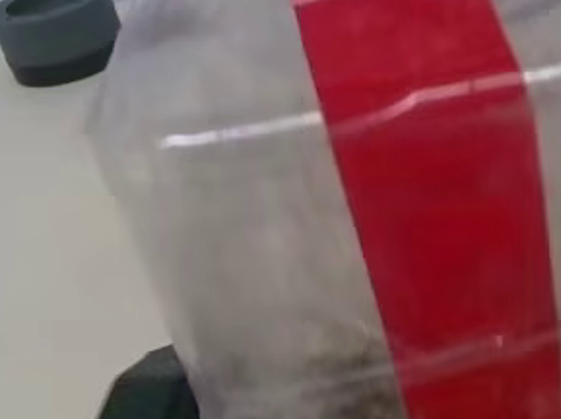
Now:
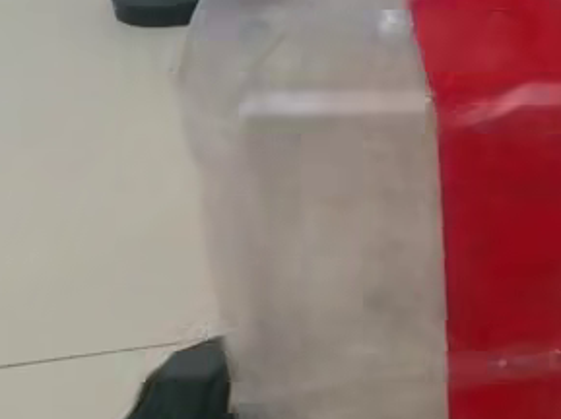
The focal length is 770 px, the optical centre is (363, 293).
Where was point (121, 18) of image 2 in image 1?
[21, 81]
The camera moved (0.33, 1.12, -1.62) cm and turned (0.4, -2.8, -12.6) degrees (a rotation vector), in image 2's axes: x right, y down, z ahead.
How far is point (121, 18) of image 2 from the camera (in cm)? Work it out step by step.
Match in image 1: (21, 81)
Lens distortion: small
With the camera's turn undone = (21, 81) rotated by (-0.4, 2.8, 12.6) degrees = (118, 27)
Shift in y = 27 - 18 = 9 px, too small to triangulate
Estimated depth ≈ 43.8 cm
